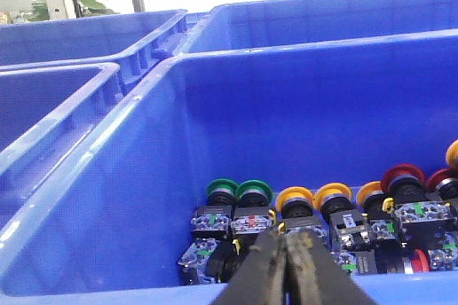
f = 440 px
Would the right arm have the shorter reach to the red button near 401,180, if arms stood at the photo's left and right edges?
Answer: yes
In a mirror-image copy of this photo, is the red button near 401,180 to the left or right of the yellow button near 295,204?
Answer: left
